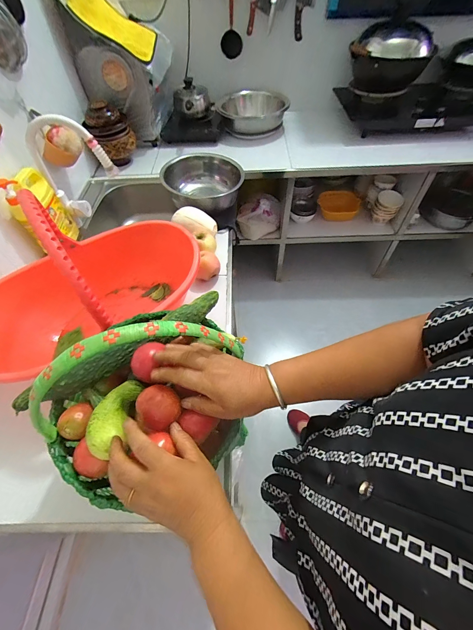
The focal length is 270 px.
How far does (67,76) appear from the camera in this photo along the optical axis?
109.4 cm

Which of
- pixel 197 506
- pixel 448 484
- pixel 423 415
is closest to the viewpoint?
pixel 448 484

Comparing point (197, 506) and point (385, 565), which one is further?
point (197, 506)

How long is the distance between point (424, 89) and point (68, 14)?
1535mm

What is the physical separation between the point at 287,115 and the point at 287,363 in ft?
5.543

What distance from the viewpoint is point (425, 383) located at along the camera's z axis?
0.707 feet

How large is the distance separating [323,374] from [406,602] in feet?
0.668

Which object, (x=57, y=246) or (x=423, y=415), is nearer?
(x=423, y=415)

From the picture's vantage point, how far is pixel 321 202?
1.565 m

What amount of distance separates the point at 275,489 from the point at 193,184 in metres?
1.051

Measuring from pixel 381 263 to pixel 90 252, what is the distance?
1.559 metres

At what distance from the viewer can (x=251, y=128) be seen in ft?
4.325

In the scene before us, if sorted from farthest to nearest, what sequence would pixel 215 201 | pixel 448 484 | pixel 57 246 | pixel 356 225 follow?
pixel 356 225
pixel 215 201
pixel 57 246
pixel 448 484

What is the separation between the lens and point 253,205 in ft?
4.610

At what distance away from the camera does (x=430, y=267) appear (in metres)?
1.657

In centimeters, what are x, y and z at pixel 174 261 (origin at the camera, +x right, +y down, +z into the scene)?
(-17.4, -15.1, 77.7)

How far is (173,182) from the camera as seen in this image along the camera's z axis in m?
1.047

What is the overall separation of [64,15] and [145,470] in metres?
1.543

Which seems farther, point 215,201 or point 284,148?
point 284,148

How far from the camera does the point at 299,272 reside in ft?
5.658

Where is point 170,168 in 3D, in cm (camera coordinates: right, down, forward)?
(-24.4, -54.1, 101.2)

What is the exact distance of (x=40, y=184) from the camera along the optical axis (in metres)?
0.822

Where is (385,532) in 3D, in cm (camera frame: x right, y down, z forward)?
(9.4, 13.7, 17.3)
